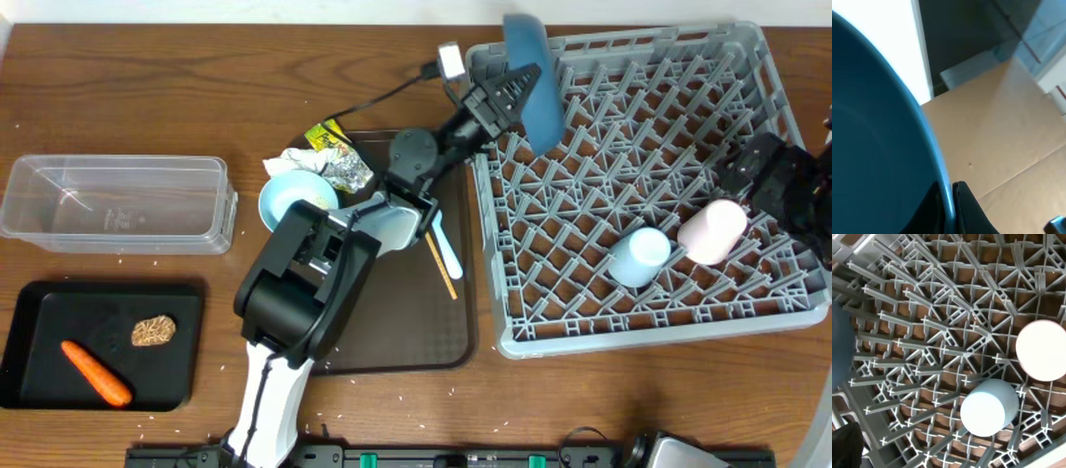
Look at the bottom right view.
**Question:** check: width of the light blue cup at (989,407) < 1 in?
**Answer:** no

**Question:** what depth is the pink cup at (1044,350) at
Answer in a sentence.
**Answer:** The pink cup at (1044,350) has a depth from the camera of 9.5 in.

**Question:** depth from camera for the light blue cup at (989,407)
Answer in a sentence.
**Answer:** The camera sees the light blue cup at (989,407) at a depth of 10.8 in.

